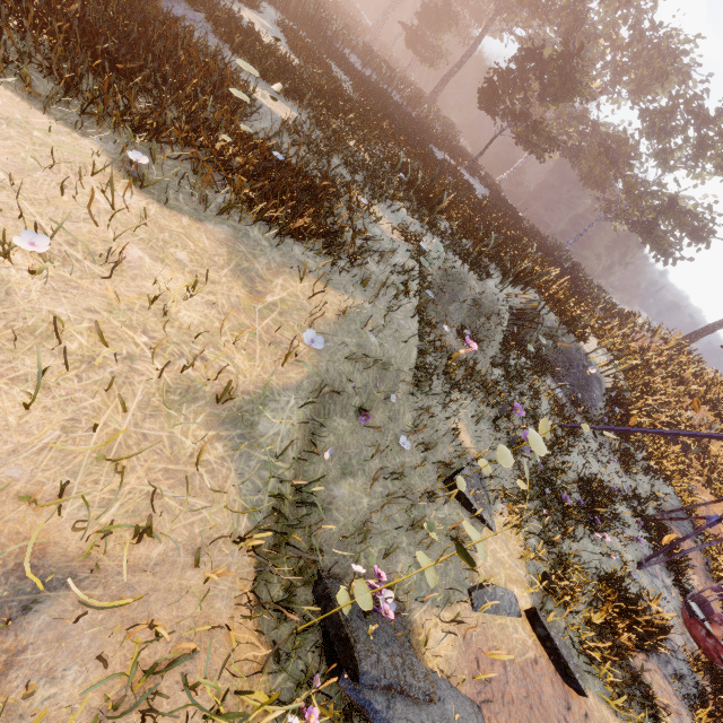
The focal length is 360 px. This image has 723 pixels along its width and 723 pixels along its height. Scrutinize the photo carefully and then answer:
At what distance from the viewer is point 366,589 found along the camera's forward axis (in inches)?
119

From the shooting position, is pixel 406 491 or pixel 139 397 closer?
pixel 139 397

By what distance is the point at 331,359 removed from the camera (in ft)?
14.4

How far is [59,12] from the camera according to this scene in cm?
446

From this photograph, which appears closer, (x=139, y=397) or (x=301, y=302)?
(x=139, y=397)

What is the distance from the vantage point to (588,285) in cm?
2686

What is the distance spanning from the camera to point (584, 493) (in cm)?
871

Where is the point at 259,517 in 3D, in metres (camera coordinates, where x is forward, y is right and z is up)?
(2.84, -0.80, -1.23)

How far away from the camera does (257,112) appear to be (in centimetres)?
689

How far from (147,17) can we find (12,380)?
6988mm

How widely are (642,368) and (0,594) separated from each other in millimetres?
21783

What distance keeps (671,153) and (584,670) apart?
45.1 meters

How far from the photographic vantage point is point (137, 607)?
218 cm

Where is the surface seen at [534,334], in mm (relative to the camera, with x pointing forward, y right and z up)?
(13086, 6277, 961)

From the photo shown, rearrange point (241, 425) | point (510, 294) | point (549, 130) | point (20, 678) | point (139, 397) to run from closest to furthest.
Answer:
point (20, 678) → point (139, 397) → point (241, 425) → point (510, 294) → point (549, 130)

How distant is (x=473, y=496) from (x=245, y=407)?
4321 millimetres

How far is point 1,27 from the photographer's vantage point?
382 cm

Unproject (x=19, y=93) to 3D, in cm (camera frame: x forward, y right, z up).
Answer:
(382, -361, 283)

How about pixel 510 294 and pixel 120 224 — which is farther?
pixel 510 294

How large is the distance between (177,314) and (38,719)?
107 inches

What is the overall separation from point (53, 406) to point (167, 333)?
39.9 inches

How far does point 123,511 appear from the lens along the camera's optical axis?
7.75 ft

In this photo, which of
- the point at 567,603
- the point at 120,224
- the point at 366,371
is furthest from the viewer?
the point at 567,603
